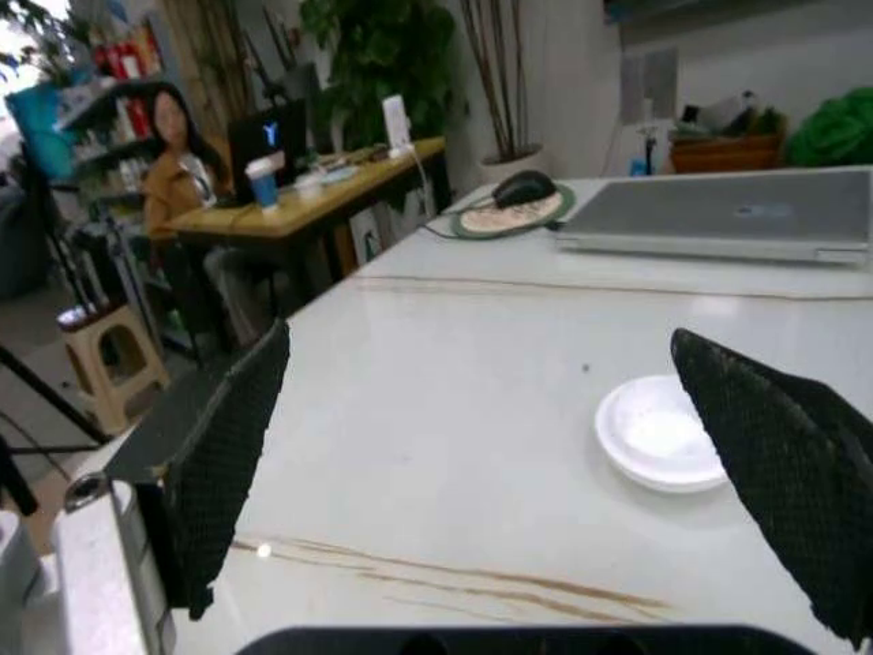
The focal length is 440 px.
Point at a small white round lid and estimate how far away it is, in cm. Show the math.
Pixel: (660, 434)
Endpoints: (625, 382), (680, 493)
Size in pixels = sqrt((680 - 625)^2 + (493 - 382)^2) = 124 px
Physical size: about 8.4 cm
Distance from the camera = focal length * physical size / size in pixels = 440 * 8.4 / 124 = 29.8 cm
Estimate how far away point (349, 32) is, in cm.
250.8
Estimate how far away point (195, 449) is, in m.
0.075
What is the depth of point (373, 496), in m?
0.349
